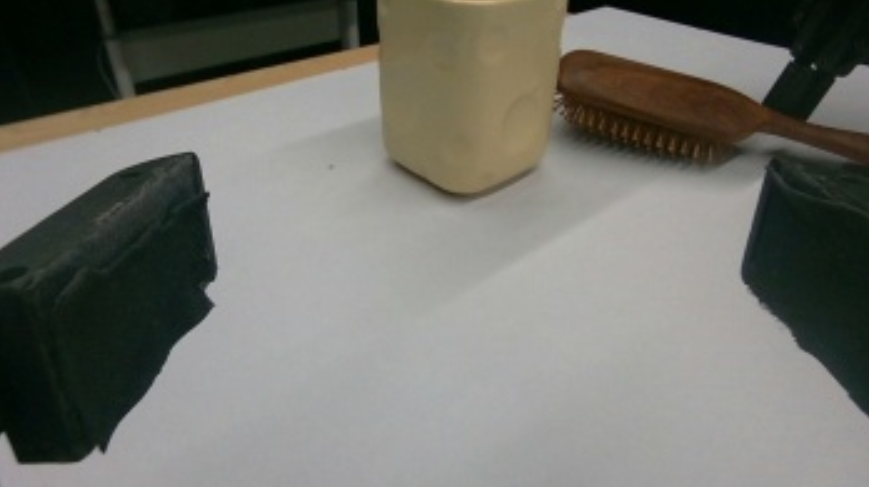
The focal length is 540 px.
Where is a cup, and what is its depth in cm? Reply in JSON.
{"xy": [470, 16], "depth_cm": 24.7}
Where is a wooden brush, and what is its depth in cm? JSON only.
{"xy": [665, 113], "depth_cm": 33.4}
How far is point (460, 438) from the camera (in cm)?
18.0
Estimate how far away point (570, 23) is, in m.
0.64
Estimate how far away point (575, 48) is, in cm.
55.9
